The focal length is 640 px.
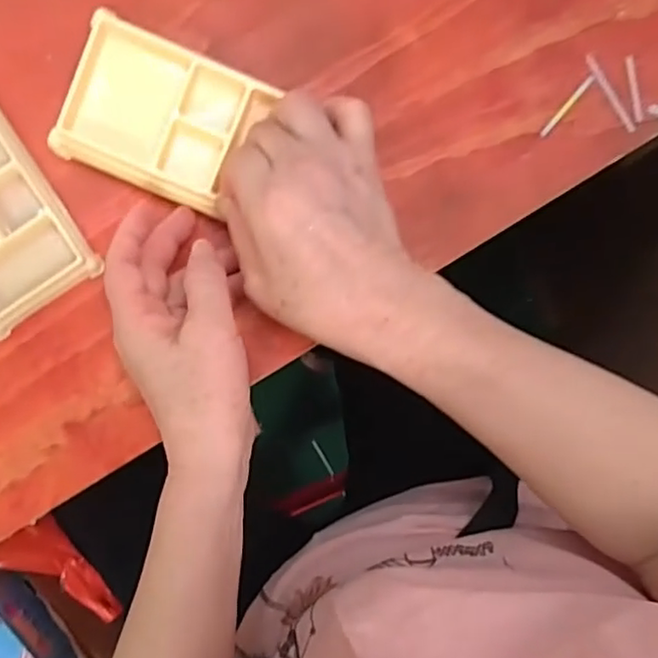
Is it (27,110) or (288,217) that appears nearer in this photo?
(288,217)

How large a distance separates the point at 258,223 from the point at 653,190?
15.09 inches

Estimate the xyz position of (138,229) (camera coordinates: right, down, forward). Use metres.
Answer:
(-0.105, -0.052, 0.358)

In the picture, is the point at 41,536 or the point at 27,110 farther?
the point at 41,536

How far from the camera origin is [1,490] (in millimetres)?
382

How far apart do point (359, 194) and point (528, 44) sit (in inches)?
6.48

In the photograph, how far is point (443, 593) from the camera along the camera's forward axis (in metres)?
0.307

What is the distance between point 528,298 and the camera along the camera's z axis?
69.0 cm

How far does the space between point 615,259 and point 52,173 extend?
47.2 cm

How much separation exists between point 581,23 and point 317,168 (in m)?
0.206

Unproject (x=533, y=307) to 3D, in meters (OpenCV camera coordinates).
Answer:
(0.208, -0.016, 0.689)

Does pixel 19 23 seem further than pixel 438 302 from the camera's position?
Yes

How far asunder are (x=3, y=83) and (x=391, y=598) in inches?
14.57

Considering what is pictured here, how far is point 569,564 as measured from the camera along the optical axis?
1.160 feet

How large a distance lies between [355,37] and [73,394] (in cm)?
27.3

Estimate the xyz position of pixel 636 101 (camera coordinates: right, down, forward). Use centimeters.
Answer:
(18.0, -12.9, 42.6)

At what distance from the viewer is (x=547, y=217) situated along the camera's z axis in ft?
2.092

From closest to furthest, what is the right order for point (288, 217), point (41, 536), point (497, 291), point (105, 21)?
point (288, 217) < point (105, 21) < point (41, 536) < point (497, 291)

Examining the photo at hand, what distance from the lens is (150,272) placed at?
1.173ft

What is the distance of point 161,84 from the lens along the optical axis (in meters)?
0.383

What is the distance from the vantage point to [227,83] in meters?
0.387

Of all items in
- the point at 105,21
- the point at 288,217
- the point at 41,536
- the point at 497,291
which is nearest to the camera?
the point at 288,217

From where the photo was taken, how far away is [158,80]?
1.259 feet
